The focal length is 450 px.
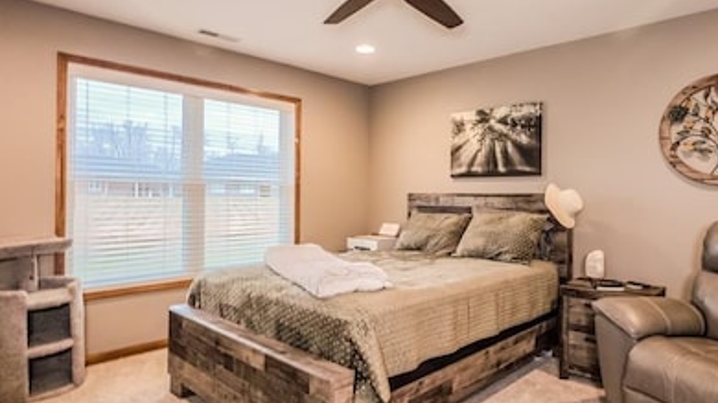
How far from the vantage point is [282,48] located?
4.08 metres

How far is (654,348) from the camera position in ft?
6.81

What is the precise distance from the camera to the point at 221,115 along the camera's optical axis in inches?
168

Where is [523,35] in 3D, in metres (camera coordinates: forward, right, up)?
(3.49, 1.34, 1.34)

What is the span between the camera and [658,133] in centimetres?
306

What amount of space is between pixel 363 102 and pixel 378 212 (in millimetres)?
1309

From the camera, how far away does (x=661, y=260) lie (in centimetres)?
307

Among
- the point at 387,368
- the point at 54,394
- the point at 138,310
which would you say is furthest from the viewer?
the point at 138,310

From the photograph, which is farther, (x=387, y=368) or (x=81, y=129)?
(x=81, y=129)

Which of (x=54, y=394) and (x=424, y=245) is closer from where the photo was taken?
(x=54, y=394)

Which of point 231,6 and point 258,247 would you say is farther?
point 258,247

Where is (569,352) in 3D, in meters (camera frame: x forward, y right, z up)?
(2.96, 1.46, -1.03)

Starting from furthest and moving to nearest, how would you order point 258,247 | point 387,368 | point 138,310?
point 258,247 → point 138,310 → point 387,368

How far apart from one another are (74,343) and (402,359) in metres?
2.27

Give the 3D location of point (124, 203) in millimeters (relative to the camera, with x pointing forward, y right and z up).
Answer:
(3770, -1781, -9)

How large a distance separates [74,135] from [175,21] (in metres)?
1.10

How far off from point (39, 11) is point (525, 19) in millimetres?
3362

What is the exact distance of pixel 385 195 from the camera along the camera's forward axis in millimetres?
5212

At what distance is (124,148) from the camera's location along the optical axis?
3751 mm

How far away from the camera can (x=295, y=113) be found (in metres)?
4.69

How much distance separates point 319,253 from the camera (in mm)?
3043

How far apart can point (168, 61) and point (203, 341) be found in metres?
2.38

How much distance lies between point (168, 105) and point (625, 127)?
3665 mm
